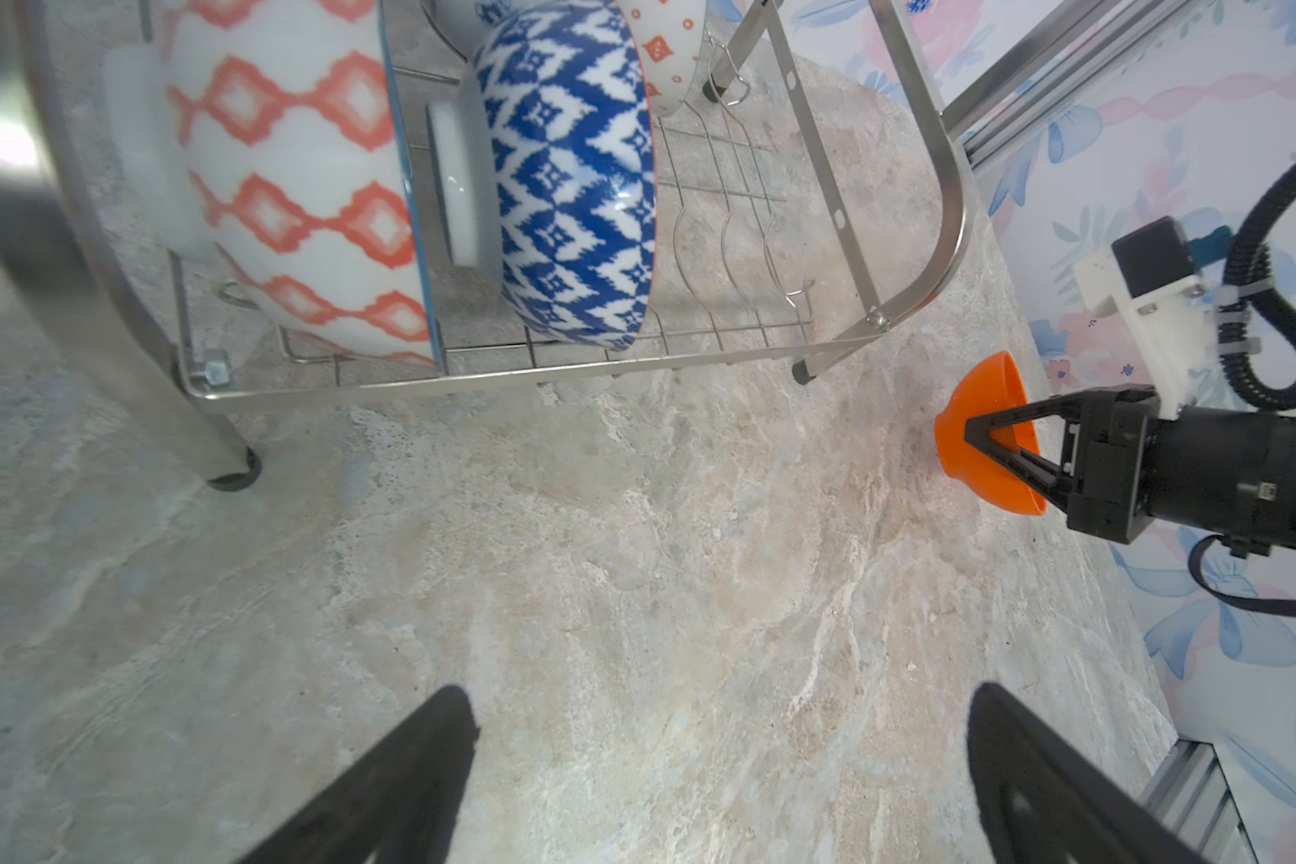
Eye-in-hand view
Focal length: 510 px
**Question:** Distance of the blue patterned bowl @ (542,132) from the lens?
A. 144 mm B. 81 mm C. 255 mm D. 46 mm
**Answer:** A

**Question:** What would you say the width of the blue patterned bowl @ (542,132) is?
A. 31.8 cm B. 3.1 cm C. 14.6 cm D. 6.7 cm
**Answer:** D

